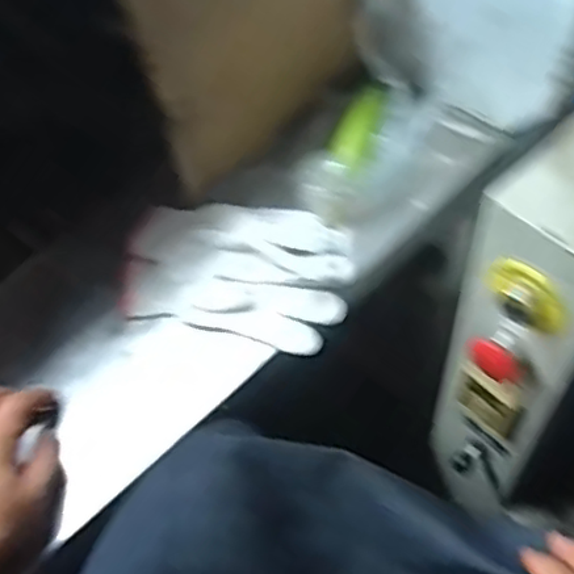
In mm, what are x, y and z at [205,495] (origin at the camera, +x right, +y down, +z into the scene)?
(-57, 147, 543)

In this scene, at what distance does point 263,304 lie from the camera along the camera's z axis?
66.6cm

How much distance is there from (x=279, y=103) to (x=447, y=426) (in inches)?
13.19

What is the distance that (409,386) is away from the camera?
0.746m

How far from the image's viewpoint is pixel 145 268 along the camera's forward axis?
67.5 cm

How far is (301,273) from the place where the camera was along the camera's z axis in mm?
654

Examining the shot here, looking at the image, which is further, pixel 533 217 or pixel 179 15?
pixel 179 15

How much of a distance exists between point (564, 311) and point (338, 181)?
0.256 m

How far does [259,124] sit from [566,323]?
0.339 m

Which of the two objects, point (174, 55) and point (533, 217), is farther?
point (174, 55)

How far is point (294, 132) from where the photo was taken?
758 mm

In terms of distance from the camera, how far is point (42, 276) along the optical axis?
67.5cm

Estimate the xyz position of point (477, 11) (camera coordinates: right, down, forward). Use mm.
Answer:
(169, -245, 697)

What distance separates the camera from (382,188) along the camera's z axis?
69.8 centimetres

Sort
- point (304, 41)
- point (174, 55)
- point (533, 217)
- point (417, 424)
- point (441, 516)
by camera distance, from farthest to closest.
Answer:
point (417, 424)
point (304, 41)
point (174, 55)
point (441, 516)
point (533, 217)

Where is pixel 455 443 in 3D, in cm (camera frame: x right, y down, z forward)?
(15.5, 14.4, 71.3)

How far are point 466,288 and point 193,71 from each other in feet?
0.903

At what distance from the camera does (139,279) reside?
2.213ft

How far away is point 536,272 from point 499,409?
0.526 ft

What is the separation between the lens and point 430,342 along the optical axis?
2.446ft

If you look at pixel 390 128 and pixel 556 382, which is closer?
pixel 556 382

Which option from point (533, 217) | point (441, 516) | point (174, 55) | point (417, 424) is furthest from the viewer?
point (417, 424)

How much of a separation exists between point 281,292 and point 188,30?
223 mm
